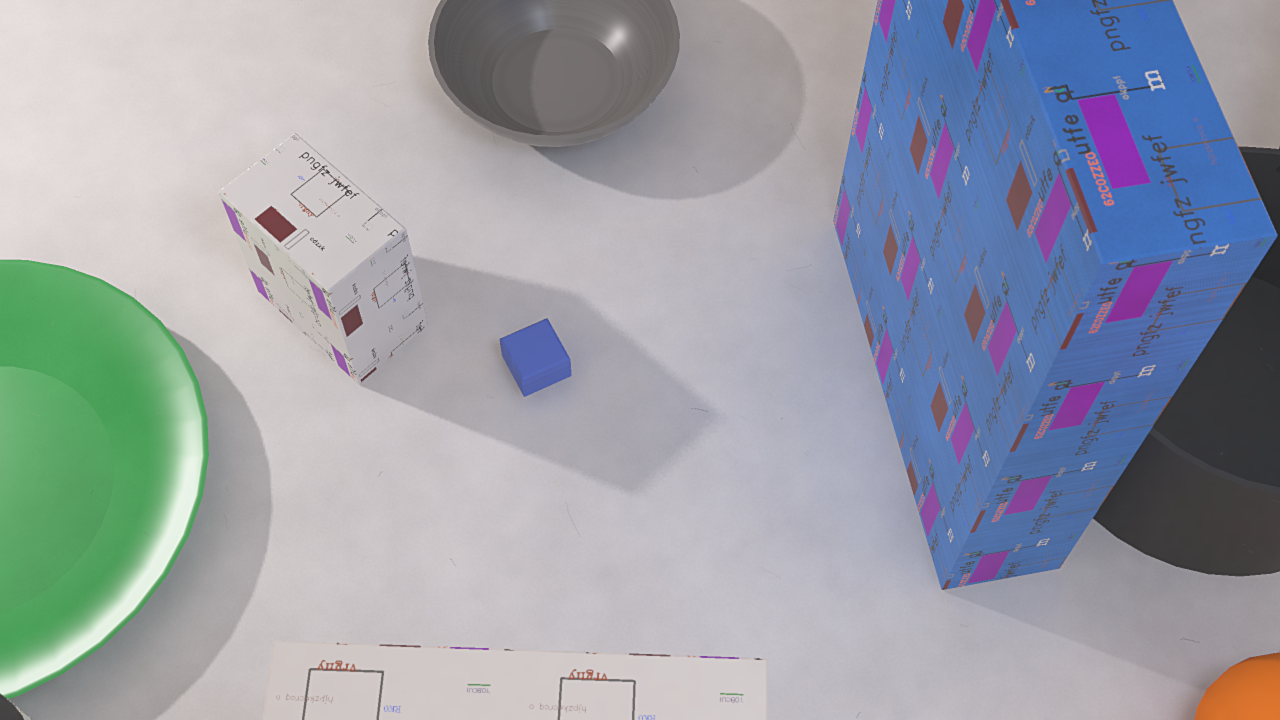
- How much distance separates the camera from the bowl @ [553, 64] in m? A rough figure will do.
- 0.85 metres
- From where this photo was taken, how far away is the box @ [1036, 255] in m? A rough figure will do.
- 0.53 metres
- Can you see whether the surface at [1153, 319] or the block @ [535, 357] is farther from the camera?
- the block @ [535, 357]
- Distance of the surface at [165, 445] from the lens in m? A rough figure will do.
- 0.74 metres
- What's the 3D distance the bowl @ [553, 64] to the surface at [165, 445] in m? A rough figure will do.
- 0.28 metres
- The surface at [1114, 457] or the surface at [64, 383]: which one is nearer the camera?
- the surface at [1114, 457]
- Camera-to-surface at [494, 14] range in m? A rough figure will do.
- 0.86 metres
